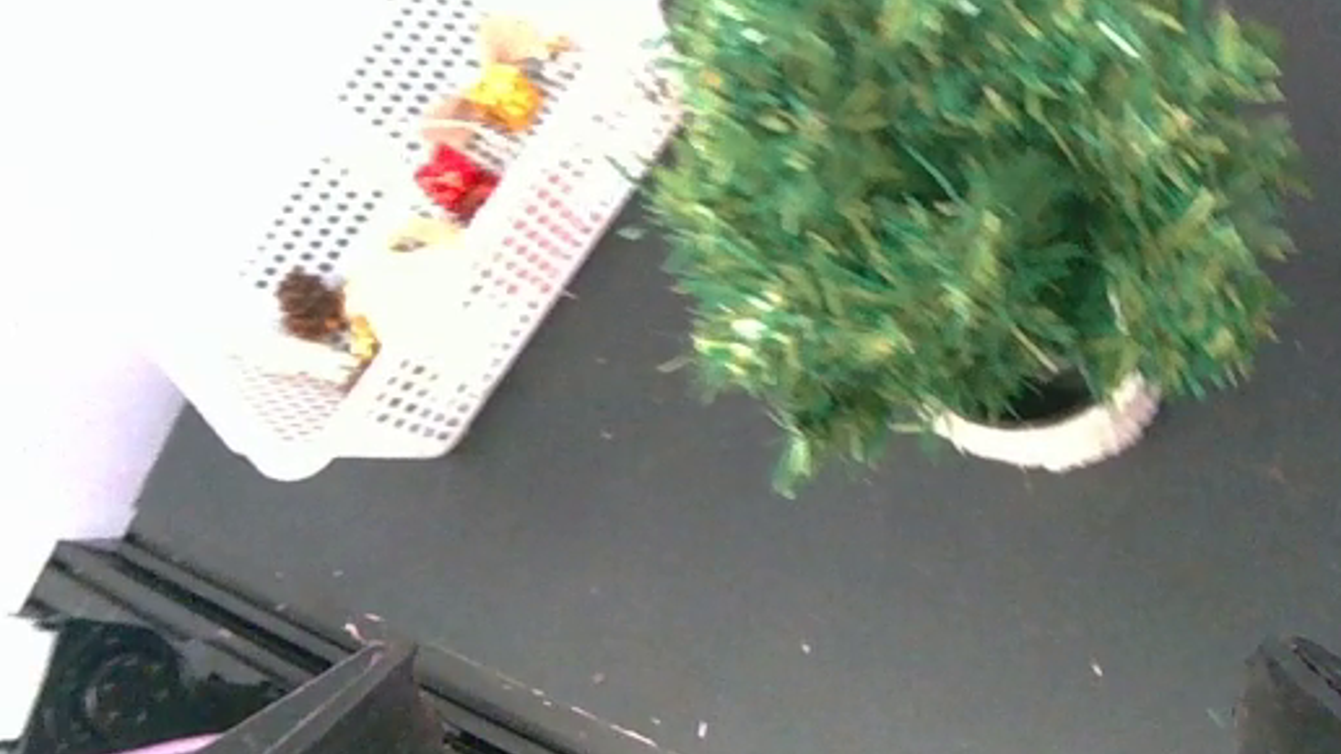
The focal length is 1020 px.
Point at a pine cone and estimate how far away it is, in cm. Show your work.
Pixel: (313, 305)
Endpoints: (276, 290), (343, 324)
Apparent span = √((343 − 276)² + (324 − 290)²) = 75 px
Real span ≈ 4.9 cm
Distance = focal length × real span / apparent span = 1020 × 4.9 / 75 = 66.6 cm
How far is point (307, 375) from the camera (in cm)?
64.2
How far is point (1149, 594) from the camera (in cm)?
40.9
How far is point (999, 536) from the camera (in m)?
0.447
